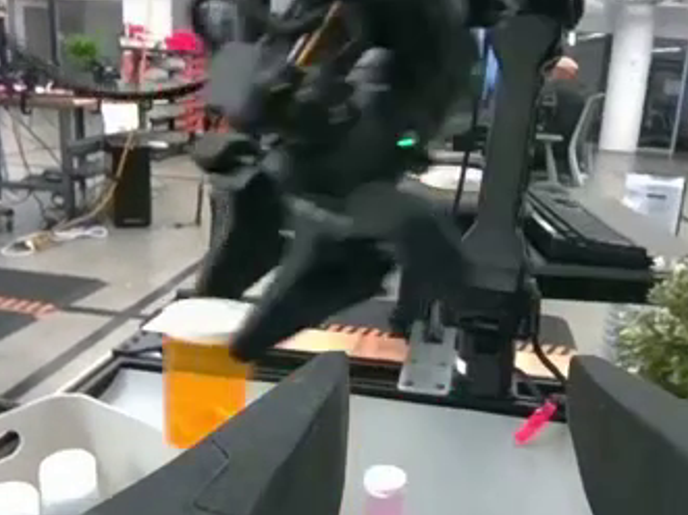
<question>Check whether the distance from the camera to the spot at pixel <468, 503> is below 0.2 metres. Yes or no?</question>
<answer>no</answer>
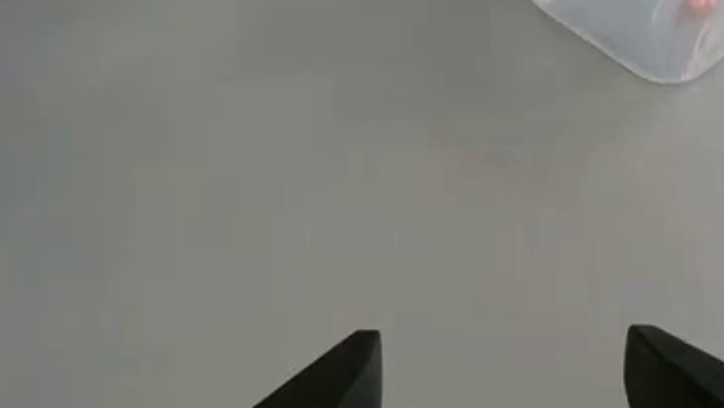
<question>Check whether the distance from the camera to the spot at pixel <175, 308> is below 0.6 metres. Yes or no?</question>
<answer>yes</answer>
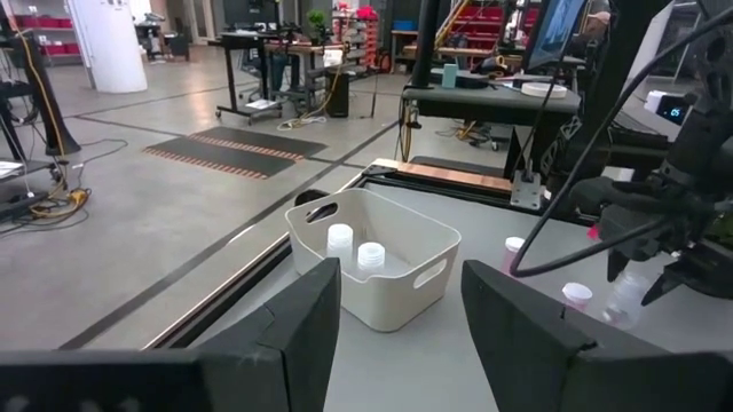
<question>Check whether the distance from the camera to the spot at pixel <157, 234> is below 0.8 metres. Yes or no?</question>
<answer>no</answer>
